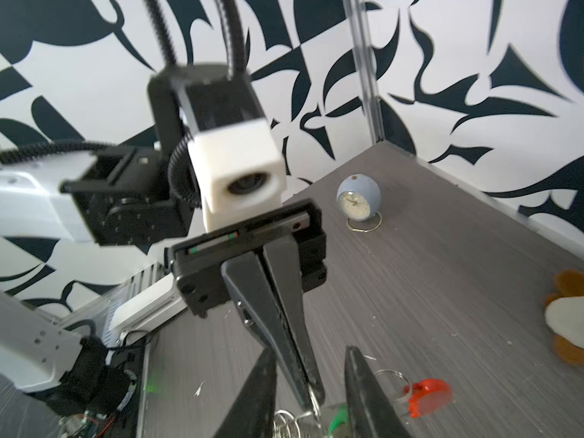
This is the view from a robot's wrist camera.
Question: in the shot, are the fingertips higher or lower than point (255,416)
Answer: higher

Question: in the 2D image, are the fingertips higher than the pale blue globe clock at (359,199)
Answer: no

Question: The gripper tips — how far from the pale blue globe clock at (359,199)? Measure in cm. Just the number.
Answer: 42.2

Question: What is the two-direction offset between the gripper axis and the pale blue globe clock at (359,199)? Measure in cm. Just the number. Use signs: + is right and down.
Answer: [9.8, 11.5]

